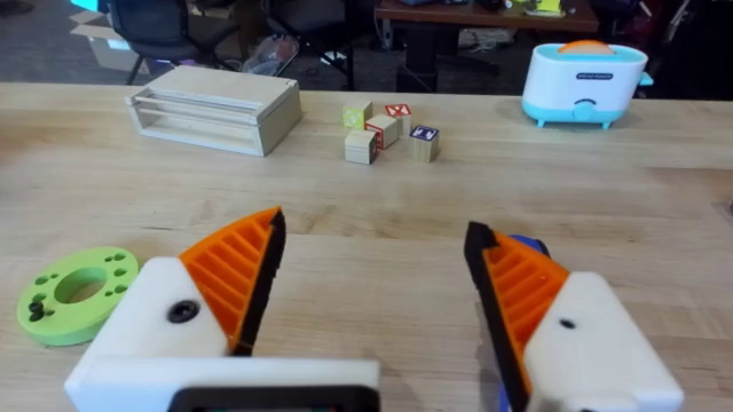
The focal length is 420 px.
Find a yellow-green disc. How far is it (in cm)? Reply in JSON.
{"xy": [70, 294], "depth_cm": 34.4}
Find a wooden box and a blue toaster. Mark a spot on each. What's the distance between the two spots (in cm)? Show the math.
Wooden box: at (215, 109), depth ≈ 52.3 cm
Blue toaster: at (584, 84), depth ≈ 50.9 cm
Difference across the image ≈ 45.4 cm
Depth difference = 52.3 - 50.9 = 1.4 cm
Total distance = √(difference across the image² + depth difference²) = √(45.4² + 1.4²) = 45.4 cm
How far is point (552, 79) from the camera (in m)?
0.513
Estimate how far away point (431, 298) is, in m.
0.346
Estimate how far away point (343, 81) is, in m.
2.733
